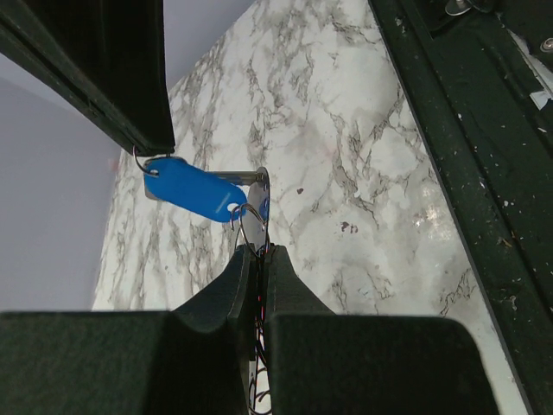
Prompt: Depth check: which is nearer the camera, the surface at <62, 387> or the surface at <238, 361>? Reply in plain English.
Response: Closer: the surface at <62, 387>

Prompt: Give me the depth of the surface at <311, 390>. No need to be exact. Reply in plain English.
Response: 30 millimeters or so.

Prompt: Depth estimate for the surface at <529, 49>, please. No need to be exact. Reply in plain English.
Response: Approximately 260 millimeters.

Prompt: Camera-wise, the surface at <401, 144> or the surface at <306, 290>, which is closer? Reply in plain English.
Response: Looks like the surface at <306, 290>.

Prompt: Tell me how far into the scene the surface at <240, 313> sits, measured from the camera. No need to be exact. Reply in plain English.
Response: Roughly 78 millimeters.

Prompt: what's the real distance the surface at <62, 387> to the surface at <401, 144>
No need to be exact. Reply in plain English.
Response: It comes to 324 millimeters.

